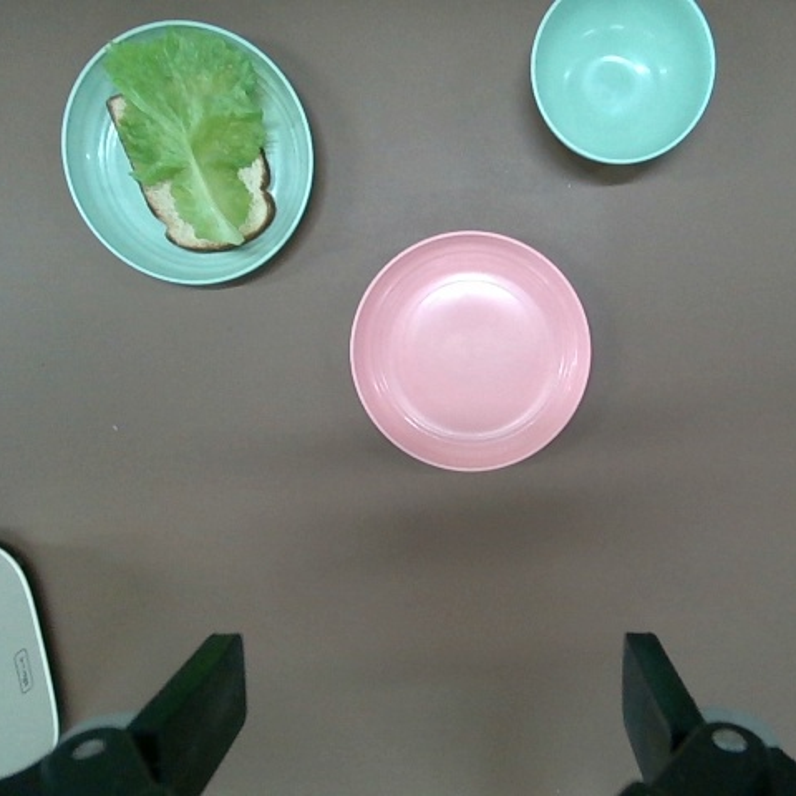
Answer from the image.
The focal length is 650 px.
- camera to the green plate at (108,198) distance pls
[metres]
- 0.527 m.
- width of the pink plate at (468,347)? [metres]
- 0.196 m.
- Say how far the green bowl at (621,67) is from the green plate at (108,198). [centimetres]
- 43.0 cm.
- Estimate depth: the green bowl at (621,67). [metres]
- 0.506 m.
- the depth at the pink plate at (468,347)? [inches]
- 21.6 in.
